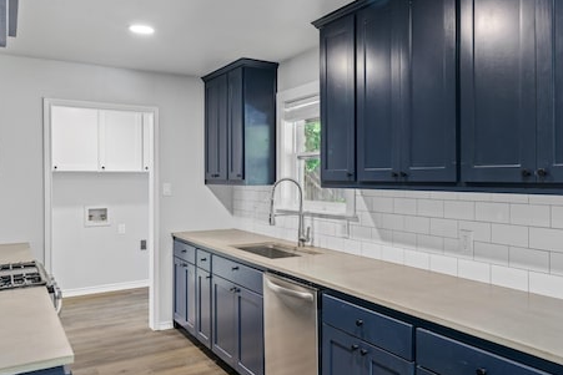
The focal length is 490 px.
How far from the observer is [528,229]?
2147 millimetres

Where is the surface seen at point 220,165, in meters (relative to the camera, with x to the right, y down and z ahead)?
(-0.56, -0.21, 4.59)

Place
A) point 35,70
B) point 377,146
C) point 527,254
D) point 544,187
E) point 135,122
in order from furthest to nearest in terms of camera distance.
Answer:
point 135,122 → point 35,70 → point 377,146 → point 527,254 → point 544,187

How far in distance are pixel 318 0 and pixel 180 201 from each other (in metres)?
2.70

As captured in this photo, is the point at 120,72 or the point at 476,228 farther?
the point at 120,72

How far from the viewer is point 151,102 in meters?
4.68

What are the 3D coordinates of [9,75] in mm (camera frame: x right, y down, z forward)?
(-2198, -914, 4097)

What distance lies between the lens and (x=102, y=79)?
175 inches

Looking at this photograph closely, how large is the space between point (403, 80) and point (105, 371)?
3018 mm

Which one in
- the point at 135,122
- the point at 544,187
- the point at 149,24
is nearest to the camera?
the point at 544,187

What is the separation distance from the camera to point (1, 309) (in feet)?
7.28

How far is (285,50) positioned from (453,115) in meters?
2.01

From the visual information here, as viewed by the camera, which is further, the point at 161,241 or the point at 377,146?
the point at 161,241

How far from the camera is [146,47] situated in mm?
3809

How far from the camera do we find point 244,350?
337 cm

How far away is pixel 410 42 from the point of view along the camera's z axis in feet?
7.73

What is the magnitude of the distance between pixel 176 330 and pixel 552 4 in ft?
13.6

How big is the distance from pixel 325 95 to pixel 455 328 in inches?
68.3

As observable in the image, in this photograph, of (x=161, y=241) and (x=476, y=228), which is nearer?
(x=476, y=228)

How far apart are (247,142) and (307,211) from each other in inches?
32.1

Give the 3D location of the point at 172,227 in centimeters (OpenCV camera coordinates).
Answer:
(-104, 38, 481)

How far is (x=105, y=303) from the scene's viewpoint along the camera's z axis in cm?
569

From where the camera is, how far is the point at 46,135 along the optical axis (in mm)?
4220
